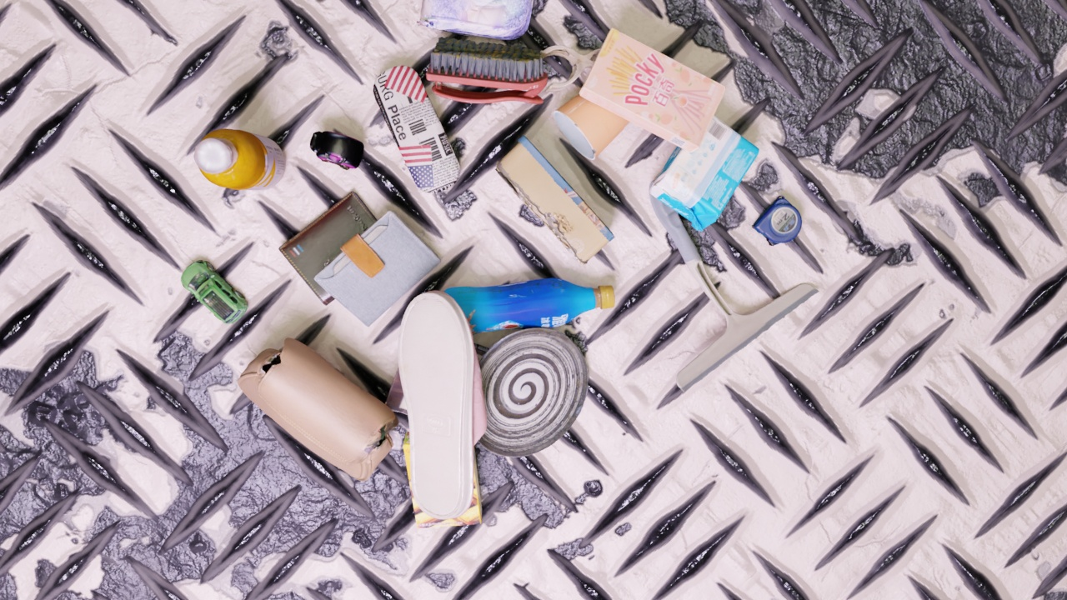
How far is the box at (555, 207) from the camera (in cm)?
95.6
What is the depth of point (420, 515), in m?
0.981
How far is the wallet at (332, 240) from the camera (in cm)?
98.2
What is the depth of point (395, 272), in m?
0.944
